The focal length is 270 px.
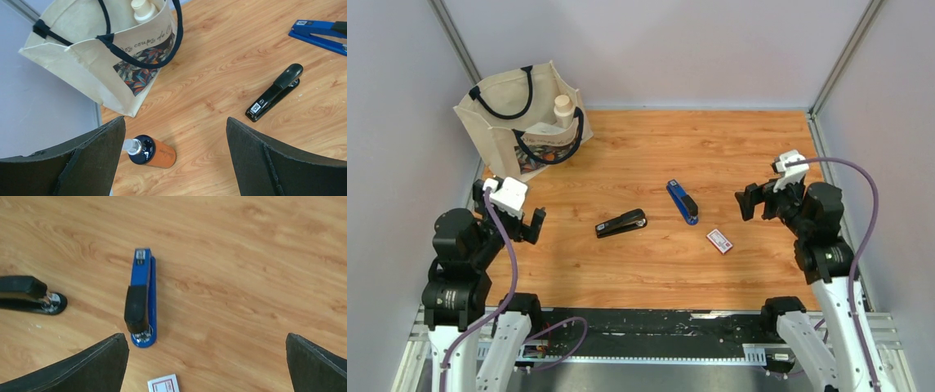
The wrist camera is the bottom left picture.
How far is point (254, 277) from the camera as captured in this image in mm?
433

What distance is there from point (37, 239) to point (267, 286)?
0.400m

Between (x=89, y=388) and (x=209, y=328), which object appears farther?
(x=209, y=328)

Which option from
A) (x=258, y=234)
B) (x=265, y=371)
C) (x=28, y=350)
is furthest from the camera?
(x=258, y=234)

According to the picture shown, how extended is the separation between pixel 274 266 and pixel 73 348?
1.096 feet

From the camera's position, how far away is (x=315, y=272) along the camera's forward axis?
0.426 metres

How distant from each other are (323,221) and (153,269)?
317 millimetres

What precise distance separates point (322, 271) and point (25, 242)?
506 mm

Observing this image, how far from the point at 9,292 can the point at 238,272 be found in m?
0.327

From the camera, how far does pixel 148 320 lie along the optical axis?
36.9cm

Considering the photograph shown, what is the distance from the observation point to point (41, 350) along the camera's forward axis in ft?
1.360

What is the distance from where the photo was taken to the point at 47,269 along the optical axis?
47.7 centimetres

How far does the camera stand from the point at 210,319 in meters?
0.409

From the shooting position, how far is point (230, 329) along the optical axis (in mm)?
399

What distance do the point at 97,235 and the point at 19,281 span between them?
0.517 feet

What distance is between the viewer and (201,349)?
0.390 meters

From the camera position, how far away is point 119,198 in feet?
1.750

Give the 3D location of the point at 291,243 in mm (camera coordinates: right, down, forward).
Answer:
(204, -88, 455)

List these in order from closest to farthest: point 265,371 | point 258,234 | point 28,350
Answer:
point 265,371 < point 28,350 < point 258,234

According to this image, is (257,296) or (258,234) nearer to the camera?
(257,296)

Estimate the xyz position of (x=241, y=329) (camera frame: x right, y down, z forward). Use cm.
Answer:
(10.2, 5.3, 39.7)

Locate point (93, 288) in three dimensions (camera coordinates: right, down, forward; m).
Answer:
(-0.124, -0.008, 0.452)

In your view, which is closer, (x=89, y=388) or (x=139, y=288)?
(x=89, y=388)
